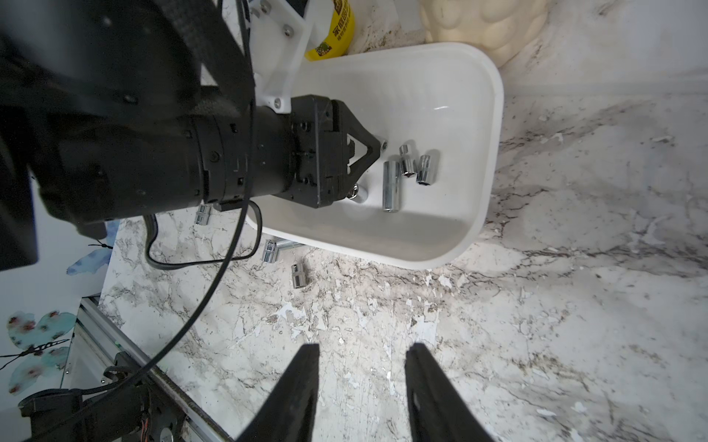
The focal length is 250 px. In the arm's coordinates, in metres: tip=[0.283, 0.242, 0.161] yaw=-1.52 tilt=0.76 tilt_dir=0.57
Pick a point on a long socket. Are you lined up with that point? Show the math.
Long socket: pixel (391, 186)
Where the gripper would land if lowered vertically: (426, 305)
Error right in the image ≈ -0.027 m
Error up in the image ≈ 0.107 m
Image right, in the arm's axes = (cos(yaw), sin(yaw)) = (cos(-1.52), sin(-1.52)) = (0.051, -0.999)
Image up, in the arm's axes = (-sin(yaw), cos(yaw)) = (0.999, 0.051)
Move = error right × image right + error up × image up = -0.027 × (0.051, -0.999) + 0.107 × (0.999, 0.051) = (0.106, 0.032) m
New position = tip + move = (0.283, 0.242) + (0.106, 0.032) = (0.389, 0.274) m
Length of the move = √(0.106² + 0.032²) = 0.111 m
Lined up (within 0.02 m)? 0.111 ≥ 0.02, so no
